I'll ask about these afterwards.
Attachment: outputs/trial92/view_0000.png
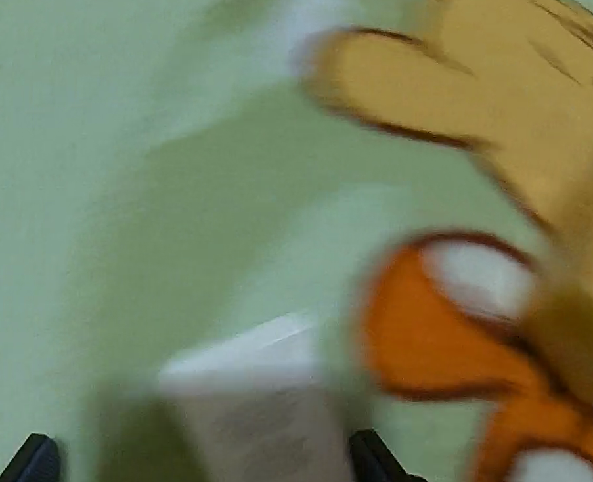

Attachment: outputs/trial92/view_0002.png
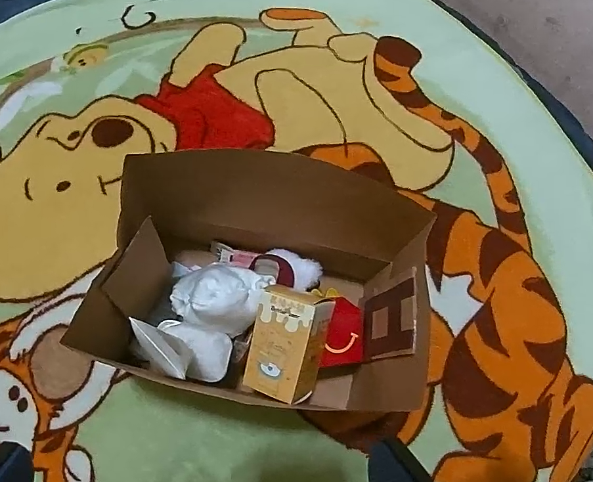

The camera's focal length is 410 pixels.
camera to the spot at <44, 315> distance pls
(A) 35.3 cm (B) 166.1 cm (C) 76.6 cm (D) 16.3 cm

(A) 35.3 cm

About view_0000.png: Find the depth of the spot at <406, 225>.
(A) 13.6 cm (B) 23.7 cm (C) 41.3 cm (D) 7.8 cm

(A) 13.6 cm

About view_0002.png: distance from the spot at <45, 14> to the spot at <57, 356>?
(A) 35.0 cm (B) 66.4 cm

(B) 66.4 cm

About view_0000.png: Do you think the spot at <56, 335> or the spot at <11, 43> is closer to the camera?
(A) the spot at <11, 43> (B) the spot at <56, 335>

(B) the spot at <56, 335>

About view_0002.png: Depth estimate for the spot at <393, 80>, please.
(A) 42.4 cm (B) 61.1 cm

(B) 61.1 cm

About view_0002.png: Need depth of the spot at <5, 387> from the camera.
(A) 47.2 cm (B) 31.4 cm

(B) 31.4 cm

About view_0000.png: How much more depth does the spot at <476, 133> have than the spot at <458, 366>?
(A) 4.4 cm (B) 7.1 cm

(A) 4.4 cm

